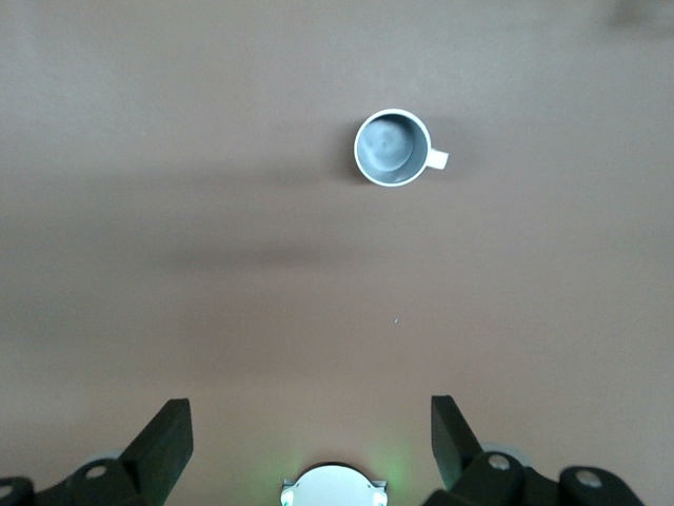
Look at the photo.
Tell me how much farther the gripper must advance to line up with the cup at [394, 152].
Something like 39.4 cm.
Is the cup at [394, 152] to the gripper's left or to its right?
For the cup at [394, 152], it's right.
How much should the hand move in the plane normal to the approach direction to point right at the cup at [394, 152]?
It's 8.7 cm to the right and 15.0 cm up in the gripper's frame.
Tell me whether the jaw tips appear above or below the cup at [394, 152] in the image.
In the image, the jaw tips are below the cup at [394, 152].
